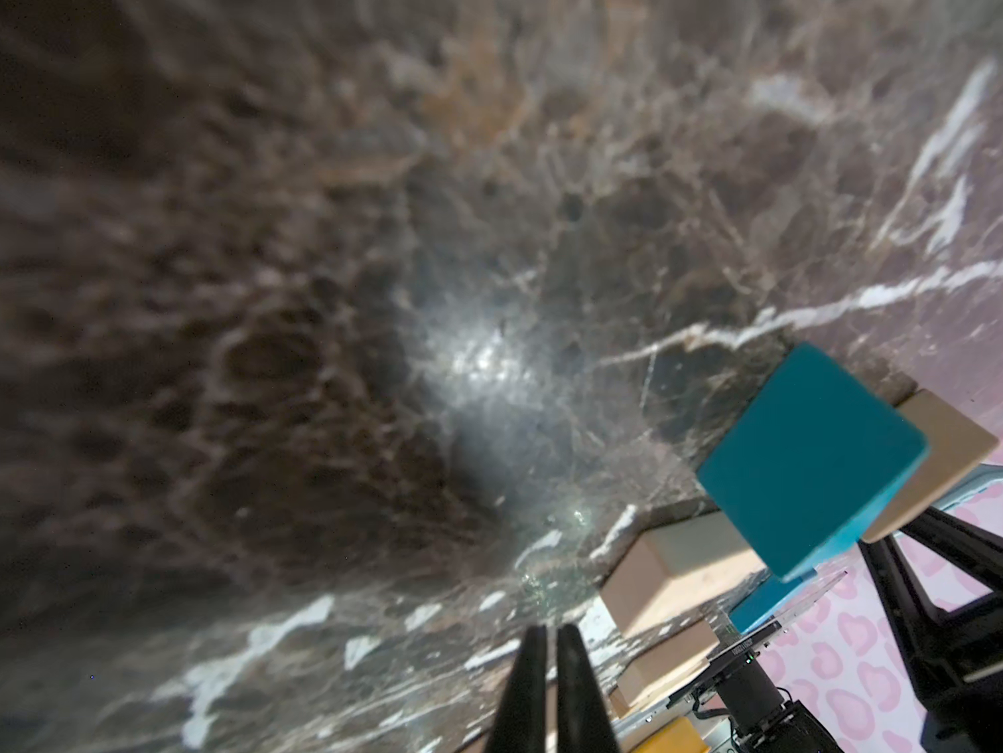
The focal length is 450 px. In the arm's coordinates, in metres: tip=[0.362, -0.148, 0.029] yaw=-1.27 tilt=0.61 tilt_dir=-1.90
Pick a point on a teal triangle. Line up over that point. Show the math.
Teal triangle: pixel (807, 463)
Where the gripper would land: (521, 583)
Gap right in the image ≈ 0.058 m
Gap up in the image ≈ 0.028 m
Image right, in the arm's axes = (cos(yaw), sin(yaw)) = (cos(-1.27), sin(-1.27)) = (0.296, -0.955)
Image up, in the arm's axes = (-sin(yaw), cos(yaw)) = (0.955, 0.296)
Move = gap right * image right + gap up * image up = 0.058 * (0.296, -0.955) + 0.028 * (0.955, 0.296) = (0.044, -0.047) m
Goal = tip + move = (0.362, -0.148) + (0.044, -0.047) = (0.406, -0.195) m
Length of the move = sqrt(0.044^2 + (-0.047)^2) = 0.064 m
Lined up before moving (within 0.02 m)? 0.064 >= 0.02, so no
